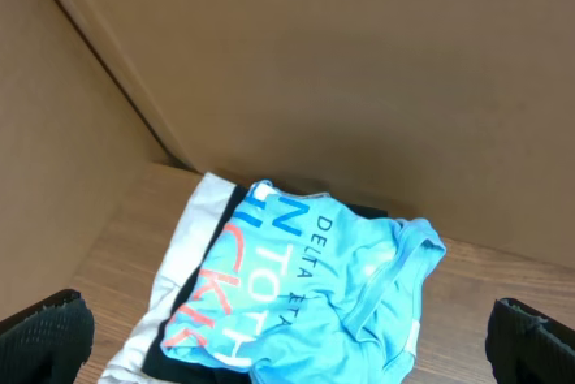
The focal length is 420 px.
Is the gap between the fingertips and the light blue T-shirt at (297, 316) smaller than 30 inches?
A: Yes
B: No
A
Is the gap between the fingertips and the black garment at (167, 371) smaller than 30 inches?
A: No
B: Yes
B
